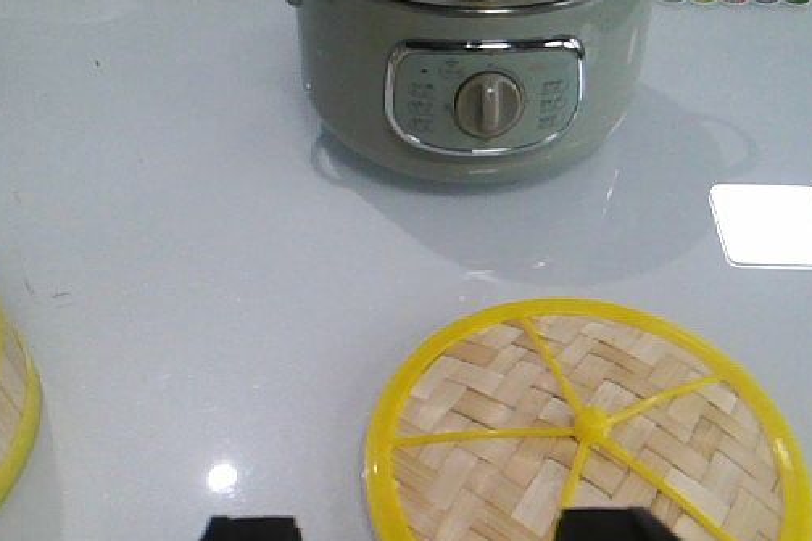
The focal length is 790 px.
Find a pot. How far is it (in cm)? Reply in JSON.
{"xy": [443, 82], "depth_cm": 47.8}
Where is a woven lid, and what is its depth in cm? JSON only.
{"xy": [534, 409], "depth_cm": 40.7}
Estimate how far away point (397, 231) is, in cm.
54.4
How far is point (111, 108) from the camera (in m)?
0.632
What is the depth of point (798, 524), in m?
0.384
